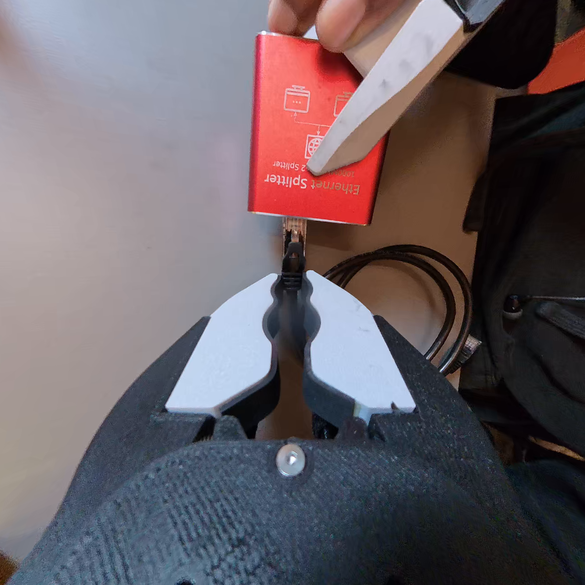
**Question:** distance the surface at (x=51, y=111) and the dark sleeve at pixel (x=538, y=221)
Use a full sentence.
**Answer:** Measured in 3D, the distance from the surface at (x=51, y=111) to the dark sleeve at pixel (x=538, y=221) is 12 inches.

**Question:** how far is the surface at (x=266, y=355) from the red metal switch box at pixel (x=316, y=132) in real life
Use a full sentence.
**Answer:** The distance separating the red metal switch box at pixel (x=316, y=132) and the surface at (x=266, y=355) is roughly 3 inches.

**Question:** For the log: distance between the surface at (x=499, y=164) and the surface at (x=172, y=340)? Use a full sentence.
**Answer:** As the crow flies, the surface at (x=499, y=164) to the surface at (x=172, y=340) is 11 inches.

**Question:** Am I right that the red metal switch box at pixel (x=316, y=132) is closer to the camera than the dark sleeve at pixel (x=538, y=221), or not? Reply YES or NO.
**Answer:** YES.

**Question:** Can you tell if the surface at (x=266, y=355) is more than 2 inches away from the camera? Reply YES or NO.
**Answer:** YES.

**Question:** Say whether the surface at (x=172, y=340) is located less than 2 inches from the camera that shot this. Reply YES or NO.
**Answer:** NO.

